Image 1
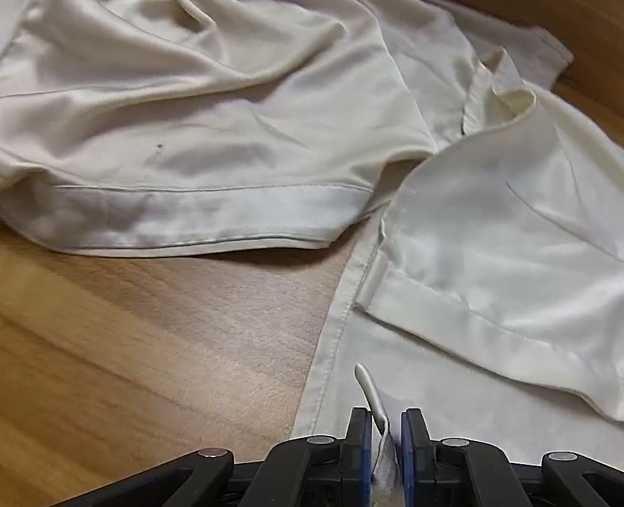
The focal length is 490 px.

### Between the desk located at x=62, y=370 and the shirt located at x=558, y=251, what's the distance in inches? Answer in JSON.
{"result_in": 11.0}

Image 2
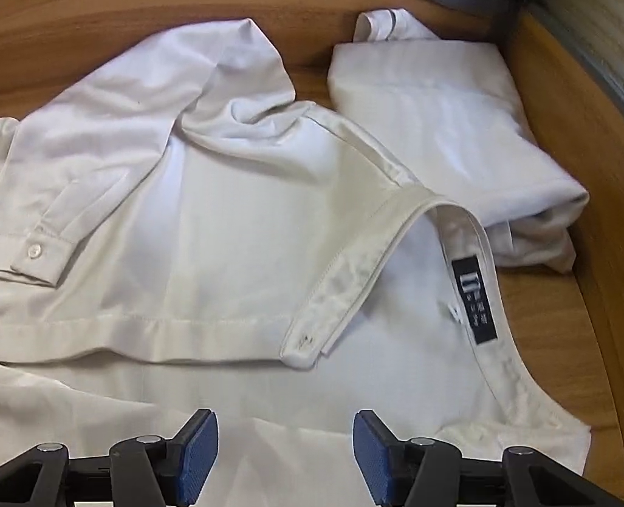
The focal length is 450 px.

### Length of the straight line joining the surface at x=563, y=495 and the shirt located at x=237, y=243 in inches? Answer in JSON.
{"result_in": 9.9}

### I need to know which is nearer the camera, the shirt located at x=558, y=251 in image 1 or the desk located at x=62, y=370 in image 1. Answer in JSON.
{"result": "desk"}

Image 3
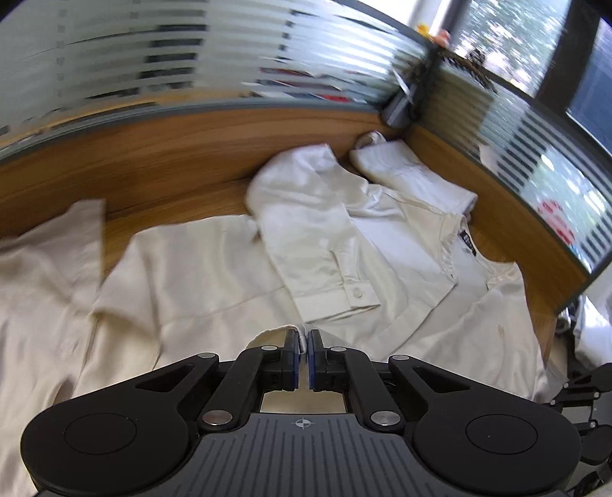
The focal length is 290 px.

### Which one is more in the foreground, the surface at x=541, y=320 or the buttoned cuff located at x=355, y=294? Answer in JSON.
{"result": "buttoned cuff located at x=355, y=294"}

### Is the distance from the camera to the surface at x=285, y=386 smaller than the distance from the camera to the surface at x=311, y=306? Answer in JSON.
{"result": true}

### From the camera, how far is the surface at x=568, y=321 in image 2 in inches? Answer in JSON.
{"result_in": 11.7}

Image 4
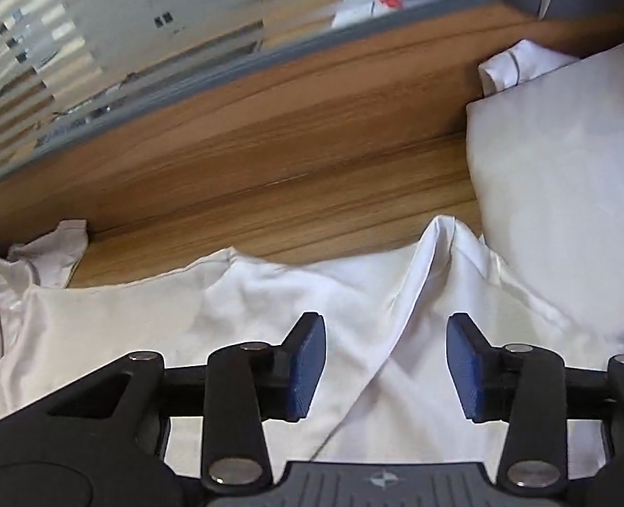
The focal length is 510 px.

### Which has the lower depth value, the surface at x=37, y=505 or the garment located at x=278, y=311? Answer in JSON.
{"result": "surface at x=37, y=505"}

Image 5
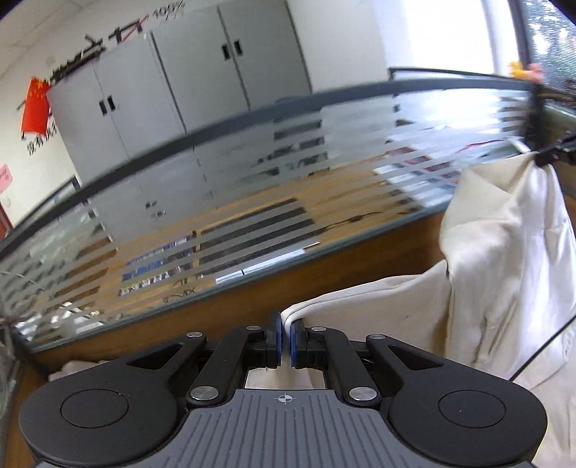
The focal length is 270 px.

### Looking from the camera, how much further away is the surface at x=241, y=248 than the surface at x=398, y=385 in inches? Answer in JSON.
{"result_in": 11.3}

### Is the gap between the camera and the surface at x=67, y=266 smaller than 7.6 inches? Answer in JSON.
{"result": false}

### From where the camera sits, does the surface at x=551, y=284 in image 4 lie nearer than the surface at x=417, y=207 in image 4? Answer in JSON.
{"result": true}

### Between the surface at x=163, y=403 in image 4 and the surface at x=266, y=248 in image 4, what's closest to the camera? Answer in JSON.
{"result": "surface at x=163, y=403 in image 4"}

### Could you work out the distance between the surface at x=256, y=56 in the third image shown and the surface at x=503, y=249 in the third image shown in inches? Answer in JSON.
{"result_in": 24.1}

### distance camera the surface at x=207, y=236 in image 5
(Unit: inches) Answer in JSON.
{"result_in": 13.0}

